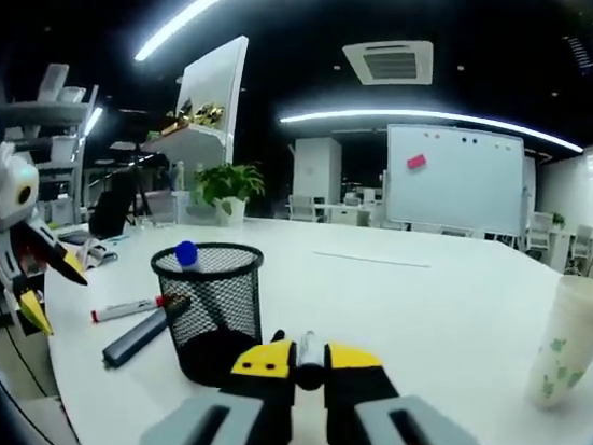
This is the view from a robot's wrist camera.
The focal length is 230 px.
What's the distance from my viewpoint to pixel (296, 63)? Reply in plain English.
Relative to the camera, pixel (296, 63) sits at a depth of 2419 millimeters.

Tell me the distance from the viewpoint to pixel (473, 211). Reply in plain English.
Along the camera's viewing axis, pixel (473, 211) is 992 millimeters out.

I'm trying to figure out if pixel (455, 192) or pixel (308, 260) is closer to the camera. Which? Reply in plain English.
Of pixel (455, 192) and pixel (308, 260), the shallower in depth is pixel (308, 260).

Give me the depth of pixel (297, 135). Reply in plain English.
The depth at pixel (297, 135) is 5933 millimeters.

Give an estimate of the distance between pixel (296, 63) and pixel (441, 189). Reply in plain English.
distance from pixel (296, 63) to pixel (441, 189) is roughly 2457 millimeters

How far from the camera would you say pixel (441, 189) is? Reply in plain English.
The estimated depth of pixel (441, 189) from the camera is 1082 millimeters.

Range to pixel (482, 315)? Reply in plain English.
Along the camera's viewing axis, pixel (482, 315) is 213 millimeters out.

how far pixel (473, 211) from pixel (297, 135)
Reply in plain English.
The distance of pixel (473, 211) from pixel (297, 135) is about 5550 millimeters.

